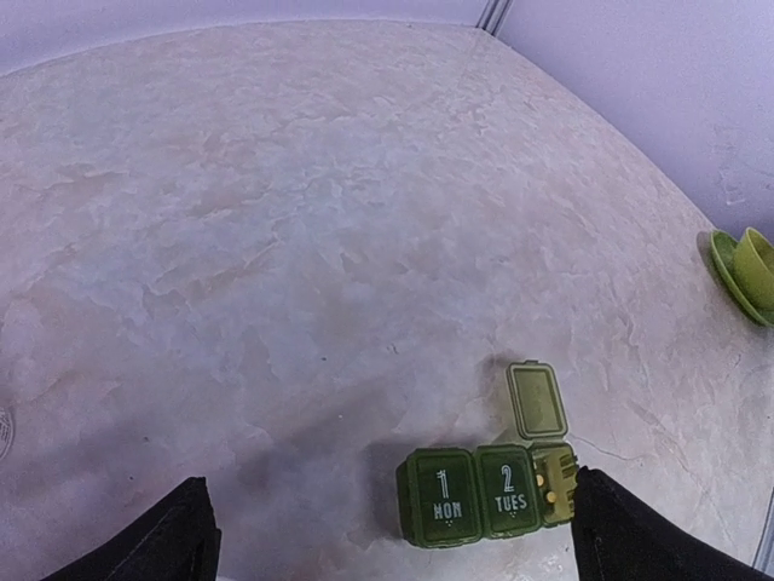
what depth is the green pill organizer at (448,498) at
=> 15.2 cm
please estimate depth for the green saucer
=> 42.4 cm
